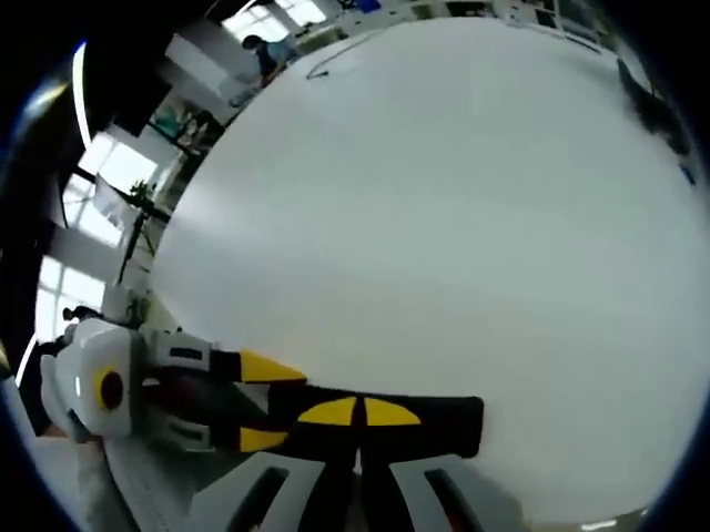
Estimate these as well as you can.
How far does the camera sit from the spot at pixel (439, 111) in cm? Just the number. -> 19.5
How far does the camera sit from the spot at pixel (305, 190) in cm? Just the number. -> 24.5
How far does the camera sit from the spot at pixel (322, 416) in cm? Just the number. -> 8.4
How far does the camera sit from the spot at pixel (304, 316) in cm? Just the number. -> 19.1
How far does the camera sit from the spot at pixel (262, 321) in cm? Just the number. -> 21.2
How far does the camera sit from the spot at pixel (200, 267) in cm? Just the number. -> 32.1
